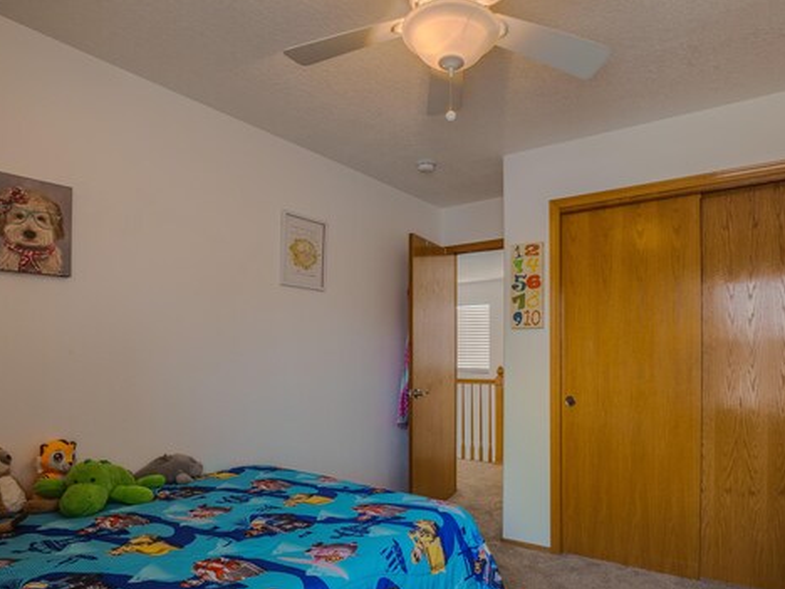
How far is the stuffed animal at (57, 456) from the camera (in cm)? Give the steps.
Endpoints: (37, 457), (75, 457)
Physical size: about 14.6 cm
Size in pixels = 75 - 37 = 38 px
Focal length: about 500 px
Distance from the camera = focal length * physical size / size in pixels = 500 * 14.6 / 38 = 192.1 cm
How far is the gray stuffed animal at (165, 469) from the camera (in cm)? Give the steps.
Endpoints: (135, 472), (203, 470)
Physical size: about 30.8 cm
Size in pixels = sqrt((203 - 135)^2 + (472 - 470)^2) = 68 px
Distance from the camera = focal length * physical size / size in pixels = 500 * 30.8 / 68 = 226.5 cm
